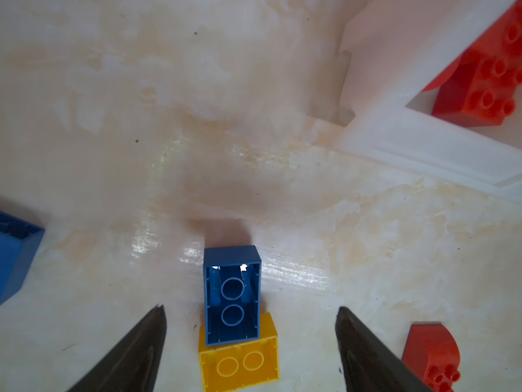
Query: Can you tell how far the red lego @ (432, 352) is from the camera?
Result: roughly 6.7 inches
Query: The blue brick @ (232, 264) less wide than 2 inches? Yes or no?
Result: yes
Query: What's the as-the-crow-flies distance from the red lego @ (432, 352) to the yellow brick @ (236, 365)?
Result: roughly 6.1 inches
